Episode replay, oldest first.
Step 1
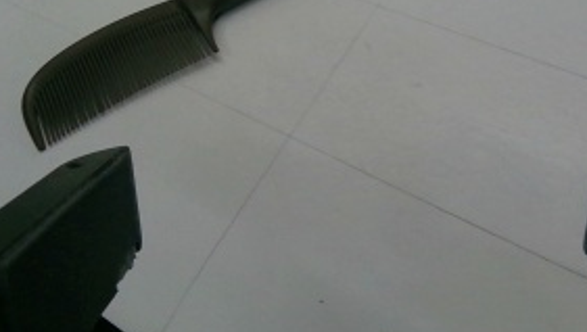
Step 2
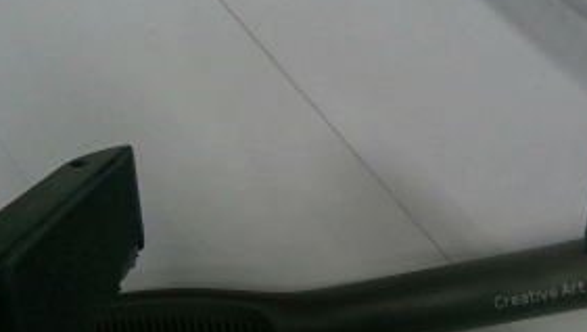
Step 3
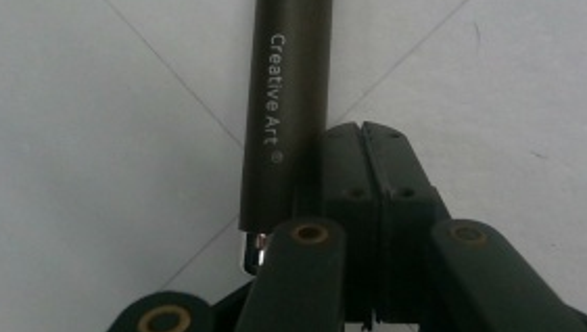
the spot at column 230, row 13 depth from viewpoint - 123 mm
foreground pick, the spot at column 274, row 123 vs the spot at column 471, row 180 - the spot at column 274, row 123
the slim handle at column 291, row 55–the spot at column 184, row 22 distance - 40 mm
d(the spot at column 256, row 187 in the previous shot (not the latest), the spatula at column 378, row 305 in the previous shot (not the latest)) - 55 mm
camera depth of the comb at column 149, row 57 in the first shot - 246 mm
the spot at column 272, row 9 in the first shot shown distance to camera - 256 mm
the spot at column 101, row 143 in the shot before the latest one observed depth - 161 mm
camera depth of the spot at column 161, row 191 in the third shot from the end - 220 mm
